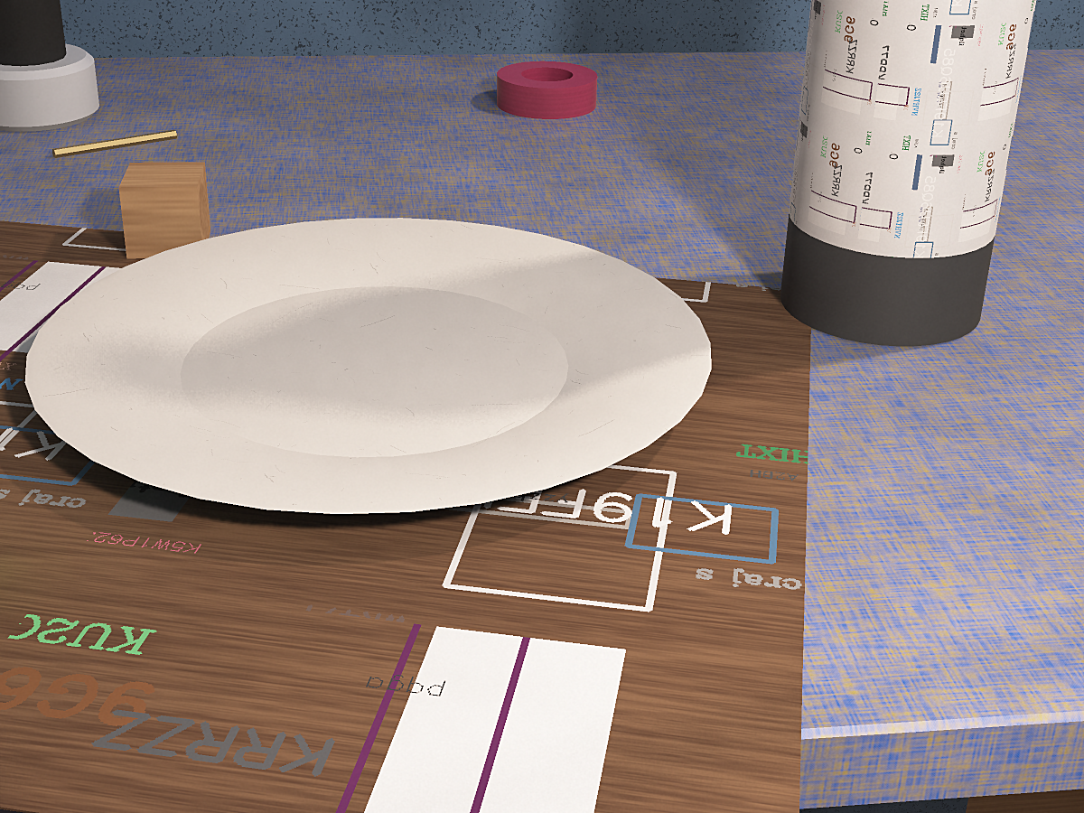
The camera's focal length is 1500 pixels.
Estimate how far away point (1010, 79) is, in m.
0.592
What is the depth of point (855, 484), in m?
0.531
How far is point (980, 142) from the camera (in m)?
0.596
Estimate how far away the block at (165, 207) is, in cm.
68.0
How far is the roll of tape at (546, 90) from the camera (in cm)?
92.4
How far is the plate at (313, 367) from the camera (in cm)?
56.7
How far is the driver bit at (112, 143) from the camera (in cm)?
84.0
